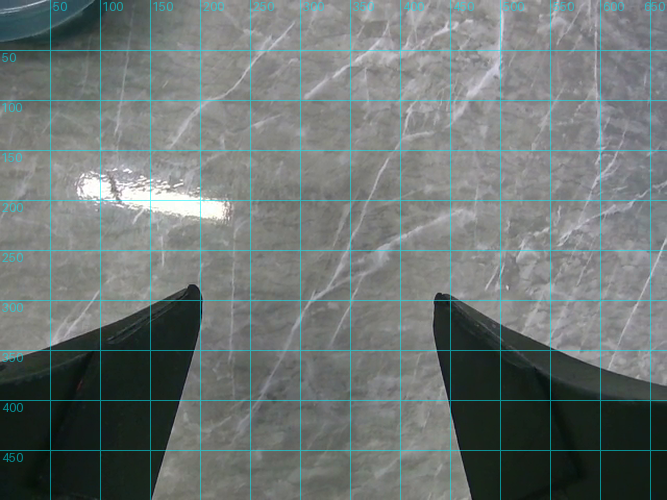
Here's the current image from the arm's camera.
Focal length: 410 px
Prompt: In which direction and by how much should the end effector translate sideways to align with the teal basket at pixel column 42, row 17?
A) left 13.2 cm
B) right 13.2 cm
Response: A

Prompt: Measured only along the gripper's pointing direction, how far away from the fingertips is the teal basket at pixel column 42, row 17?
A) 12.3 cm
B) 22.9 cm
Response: A

